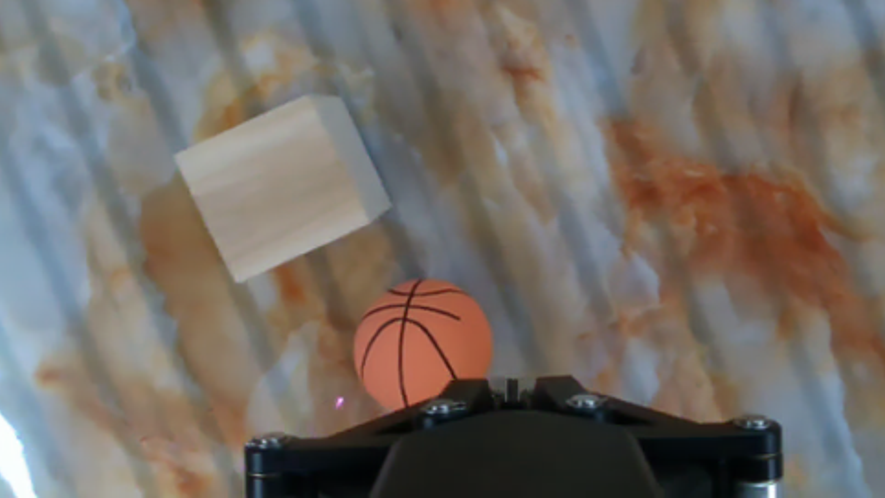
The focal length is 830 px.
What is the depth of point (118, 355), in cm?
40.9
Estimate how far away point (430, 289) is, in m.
0.362
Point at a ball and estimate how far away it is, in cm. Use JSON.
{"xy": [425, 331], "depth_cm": 34.6}
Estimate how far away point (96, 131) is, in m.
0.400
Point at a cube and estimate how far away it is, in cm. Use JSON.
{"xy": [281, 179], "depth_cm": 33.8}
